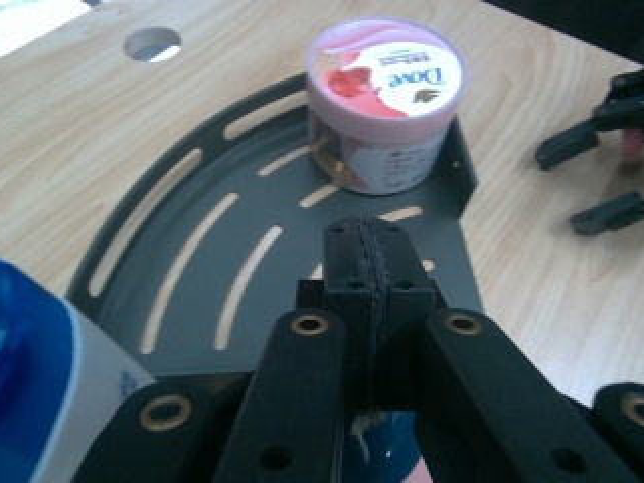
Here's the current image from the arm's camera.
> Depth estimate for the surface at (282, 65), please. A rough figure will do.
It's about 37 centimeters away.
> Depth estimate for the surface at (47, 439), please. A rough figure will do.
It's about 9 centimeters away.
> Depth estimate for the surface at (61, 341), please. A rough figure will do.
It's about 9 centimeters away.
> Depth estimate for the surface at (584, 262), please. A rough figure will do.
It's about 28 centimeters away.
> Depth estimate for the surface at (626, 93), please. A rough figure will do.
It's about 29 centimeters away.
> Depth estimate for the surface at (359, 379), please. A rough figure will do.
It's about 9 centimeters away.
